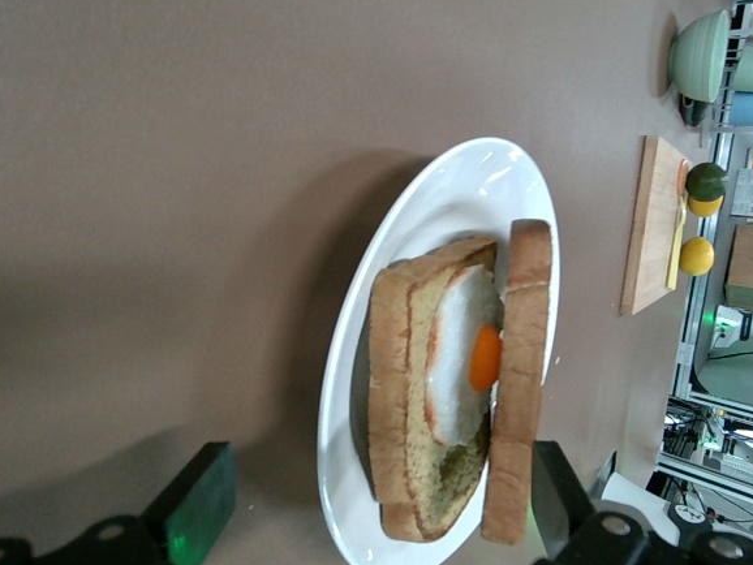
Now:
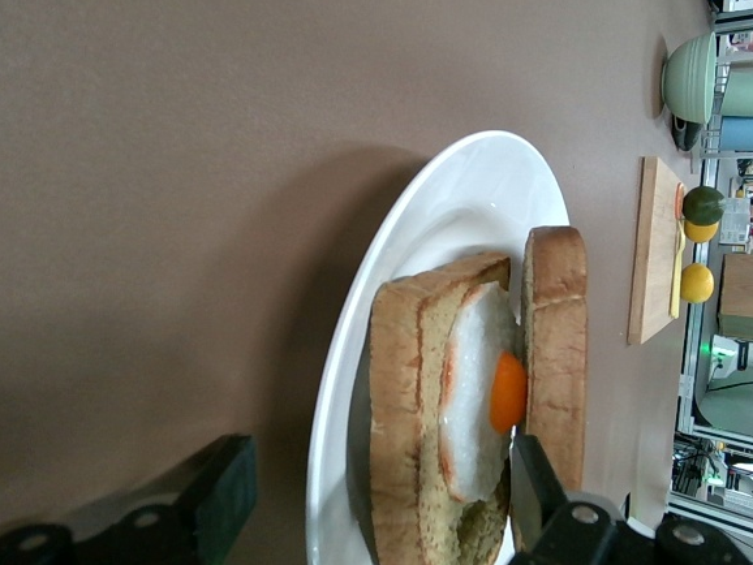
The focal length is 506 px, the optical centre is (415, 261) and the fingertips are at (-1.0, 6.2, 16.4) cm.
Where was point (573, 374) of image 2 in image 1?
[535, 346]
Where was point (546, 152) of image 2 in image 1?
[538, 142]
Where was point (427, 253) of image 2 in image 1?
[424, 237]
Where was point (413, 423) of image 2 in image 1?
[403, 381]
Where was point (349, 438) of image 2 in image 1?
[352, 391]
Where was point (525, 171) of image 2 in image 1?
[512, 167]
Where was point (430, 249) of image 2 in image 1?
[427, 234]
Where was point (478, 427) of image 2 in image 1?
[459, 386]
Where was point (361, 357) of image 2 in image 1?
[363, 328]
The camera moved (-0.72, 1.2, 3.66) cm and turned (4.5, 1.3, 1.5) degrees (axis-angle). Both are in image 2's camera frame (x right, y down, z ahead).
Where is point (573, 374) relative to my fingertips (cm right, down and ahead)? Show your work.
Match in image 1: (535, 346)
Lens distortion: small
Without the rotation = (535, 346) rotated by (-4.5, -1.3, -1.5) degrees = (528, 384)
Disparity in x = 528 - 573 = -45 px
Pixels from centre = 528 - 415 = 113 px
Depth = (focal length * move right - pixels from centre * move ahead) / disparity = (506 * (-0.72) - 113 * 3.66) / (-45) = (-364.32 - 413.58) / (-45) = -777.9 / (-45) = 17.3 cm
Right of the camera = (x - centre x) * depth / focal length = (573 - 415) * 17.3 / 506 = 5.4 cm
Down from the camera = (y - centre y) * depth / focal length = (374 - 261) * 17.3 / 506 = 3.9 cm
From the fingertips = (right, down, depth) - fingertips = (5.4, 3.9, 17.3) - (-1.0, 6.2, 16.4) = (6.4, -2.3, 0.9) cm
Between the fingers? no
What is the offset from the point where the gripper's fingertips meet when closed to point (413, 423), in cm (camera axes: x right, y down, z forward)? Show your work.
Match in image 1: (403, 381)
Lens distortion: small
Without the rotation = (403, 381) rotated by (-4.5, -1.3, -1.5) degrees = (395, 424)
Disparity in x = 395 - 413 = -18 px
Pixels from centre = 395 - 415 = -20 px
Depth = (focal length * move right - pixels from centre * move ahead) / disparity = (506 * (-0.72) - (-20) * 3.66) / (-18) = (-364.32 - (-73.2)) / (-18) = -291.12 / (-18) = 16.2 cm
Right of the camera = (x - centre x) * depth / focal length = (413 - 415) * 16.2 / 506 = -0.1 cm
Down from the camera = (y - centre y) * depth / focal length = (423 - 261) * 16.2 / 506 = 5.2 cm
From the fingertips = (right, down, depth) - fingertips = (-0.1, 5.2, 16.2) - (-1.0, 6.2, 16.4) = (0.9, -1.0, -0.2) cm
Between the fingers? yes
